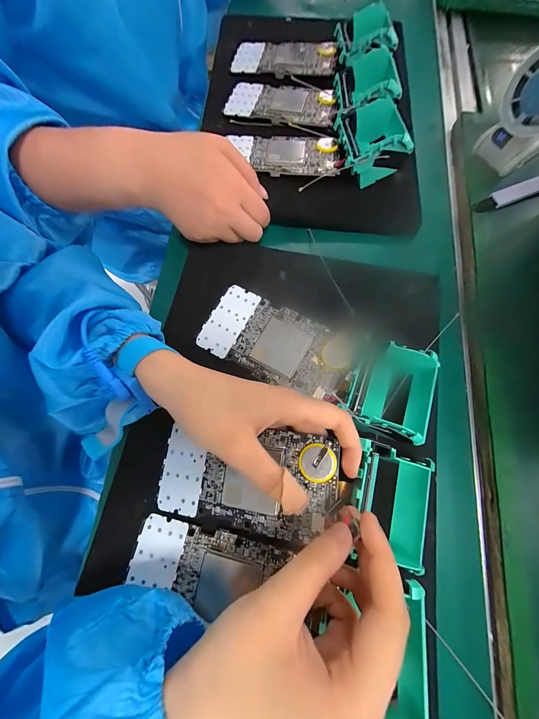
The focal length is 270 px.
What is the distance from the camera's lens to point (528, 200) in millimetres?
279

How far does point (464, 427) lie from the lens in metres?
0.366

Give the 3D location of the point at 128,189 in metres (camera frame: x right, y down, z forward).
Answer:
(-0.126, -0.152, 0.240)

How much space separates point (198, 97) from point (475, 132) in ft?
1.338

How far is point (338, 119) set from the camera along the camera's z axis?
0.288 metres

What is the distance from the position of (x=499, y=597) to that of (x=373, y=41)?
54.5cm

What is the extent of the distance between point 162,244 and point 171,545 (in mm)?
439

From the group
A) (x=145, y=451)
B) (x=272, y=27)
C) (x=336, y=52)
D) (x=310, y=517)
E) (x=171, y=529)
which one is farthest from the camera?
(x=272, y=27)

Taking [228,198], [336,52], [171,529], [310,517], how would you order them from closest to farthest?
[310,517] < [171,529] < [228,198] < [336,52]

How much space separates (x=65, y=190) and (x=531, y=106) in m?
0.424

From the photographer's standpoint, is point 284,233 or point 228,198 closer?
point 228,198

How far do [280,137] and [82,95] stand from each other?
21.5 centimetres

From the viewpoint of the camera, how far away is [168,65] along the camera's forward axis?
1.132ft

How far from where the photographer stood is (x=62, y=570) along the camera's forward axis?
314mm

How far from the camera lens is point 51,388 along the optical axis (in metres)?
0.167

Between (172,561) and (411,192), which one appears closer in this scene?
(172,561)

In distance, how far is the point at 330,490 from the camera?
174 mm

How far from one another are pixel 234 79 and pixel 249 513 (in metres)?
0.495

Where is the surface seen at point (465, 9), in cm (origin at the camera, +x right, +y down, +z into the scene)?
(29.3, -52.2, 40.1)

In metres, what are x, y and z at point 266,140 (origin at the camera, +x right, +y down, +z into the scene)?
(-0.004, -0.251, 0.308)

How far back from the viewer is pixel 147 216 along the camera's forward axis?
1.363 ft

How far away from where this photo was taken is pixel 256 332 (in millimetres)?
234
